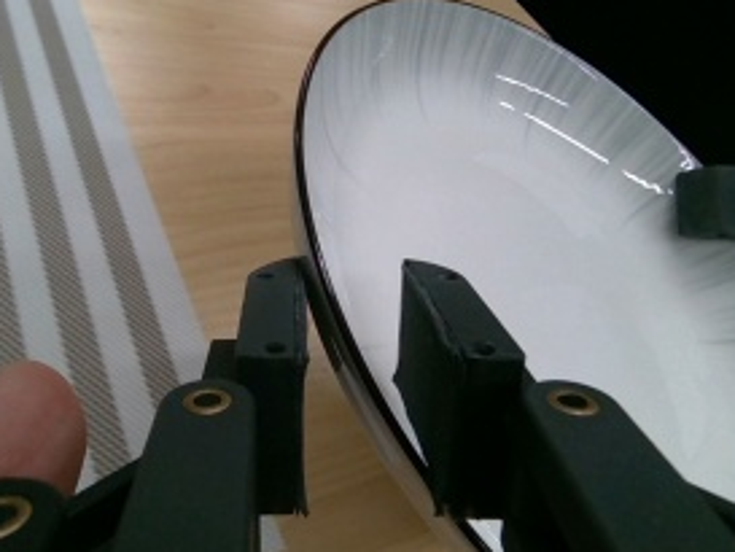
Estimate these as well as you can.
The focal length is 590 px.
Checking: how far is the spot at pixel [141, 106] from the spot at pixel [413, 20]?
[A] 20.6 cm [B] 14.7 cm
[B] 14.7 cm
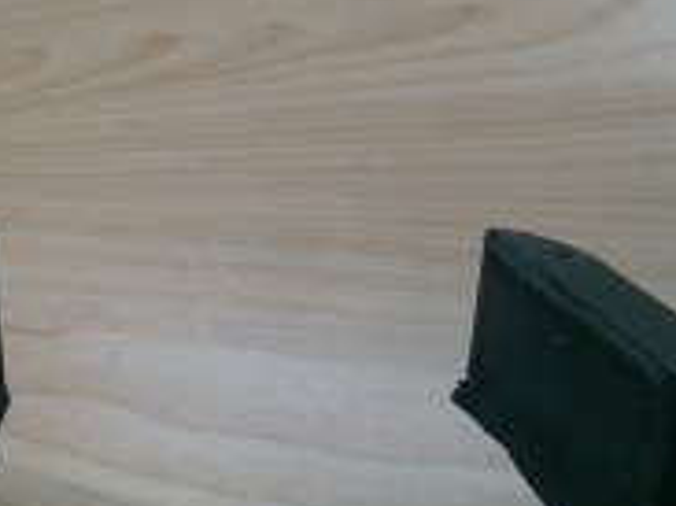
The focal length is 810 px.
Checking: how far is the spot at pixel [371, 83] from the spot at pixel [208, 208]?
[A] 2.6 cm [B] 1.3 cm [C] 0.7 cm [D] 5.1 cm
[D] 5.1 cm
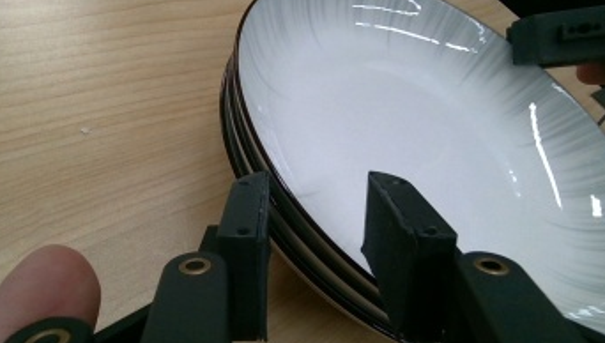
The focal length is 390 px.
Checking: how far is the spot at pixel [542, 260] from the spot at pixel [253, 59]?
[A] 15.3 cm [B] 8.9 cm
[A] 15.3 cm
